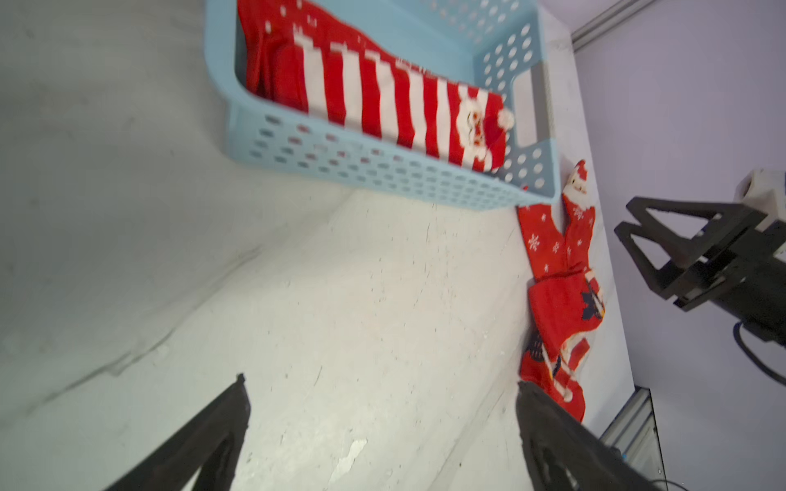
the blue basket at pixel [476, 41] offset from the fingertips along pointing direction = 33 centimeters.
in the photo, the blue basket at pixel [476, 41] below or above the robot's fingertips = Above.
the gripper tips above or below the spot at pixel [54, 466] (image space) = Above.
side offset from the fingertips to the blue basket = 11 centimeters right.
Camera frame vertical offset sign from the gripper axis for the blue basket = Up.
